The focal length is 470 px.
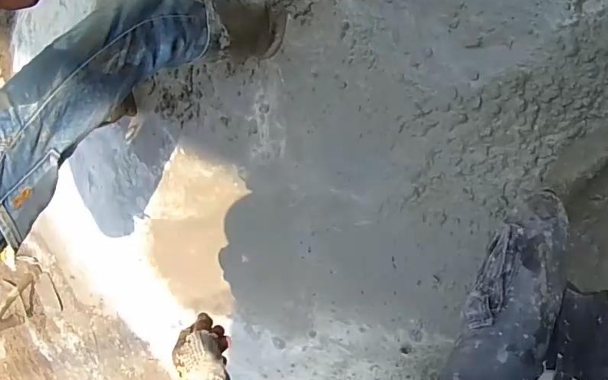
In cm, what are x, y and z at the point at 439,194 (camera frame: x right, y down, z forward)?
(32.1, 0.9, 109.1)

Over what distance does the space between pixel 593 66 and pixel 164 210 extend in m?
1.261

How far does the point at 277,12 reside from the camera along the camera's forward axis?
42.82 inches

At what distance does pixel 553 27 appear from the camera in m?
0.860

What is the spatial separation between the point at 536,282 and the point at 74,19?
1.765 meters

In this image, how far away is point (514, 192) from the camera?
100.2cm

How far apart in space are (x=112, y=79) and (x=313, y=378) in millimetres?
1085

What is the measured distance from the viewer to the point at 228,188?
52.30 inches

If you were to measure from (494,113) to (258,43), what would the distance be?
0.566 m

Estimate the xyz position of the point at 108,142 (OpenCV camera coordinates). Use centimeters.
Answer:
(-68.6, -18.1, 153.4)

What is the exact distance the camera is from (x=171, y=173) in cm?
142.6

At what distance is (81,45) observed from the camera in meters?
0.630

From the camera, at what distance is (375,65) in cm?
106.4

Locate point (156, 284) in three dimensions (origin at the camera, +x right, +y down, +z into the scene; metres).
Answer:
(-0.543, 0.314, 1.625)

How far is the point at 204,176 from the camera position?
53.30 inches

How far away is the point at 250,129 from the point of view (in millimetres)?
1248
